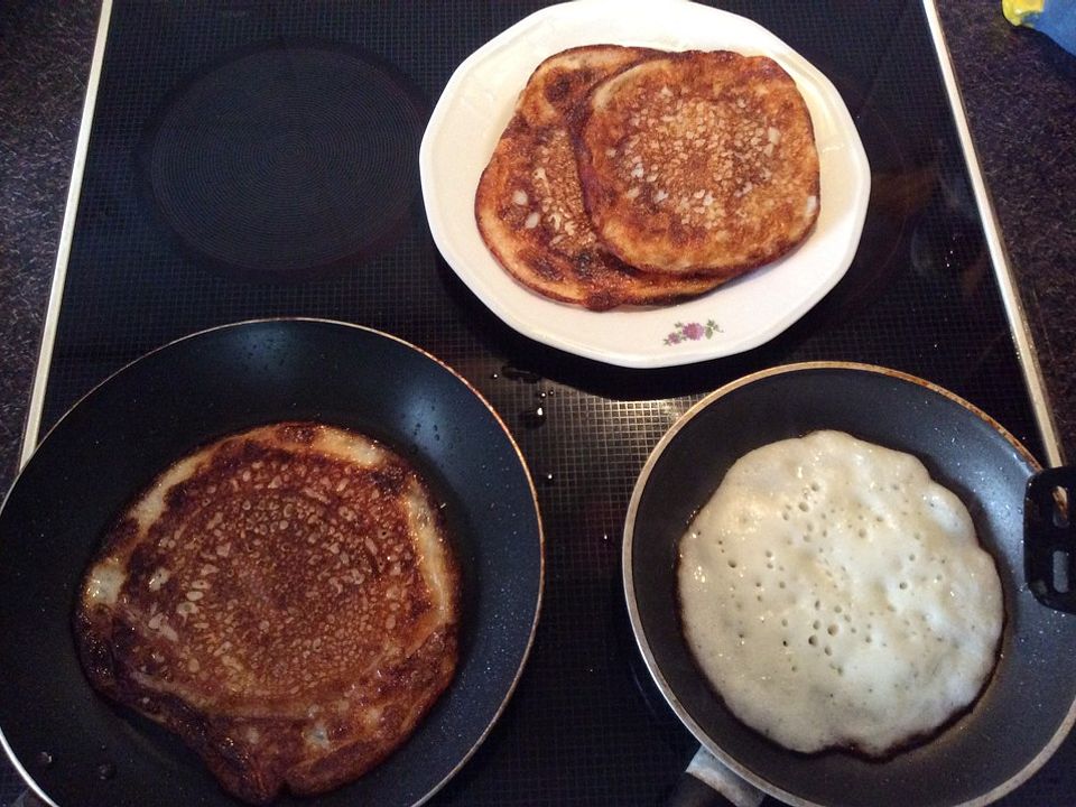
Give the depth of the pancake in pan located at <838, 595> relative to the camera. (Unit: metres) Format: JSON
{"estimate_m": 0.623}
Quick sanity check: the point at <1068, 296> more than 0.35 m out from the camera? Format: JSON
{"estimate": true}
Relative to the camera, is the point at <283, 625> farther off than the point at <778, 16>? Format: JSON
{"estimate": false}
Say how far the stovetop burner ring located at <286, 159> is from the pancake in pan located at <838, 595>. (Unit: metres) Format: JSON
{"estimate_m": 0.430}
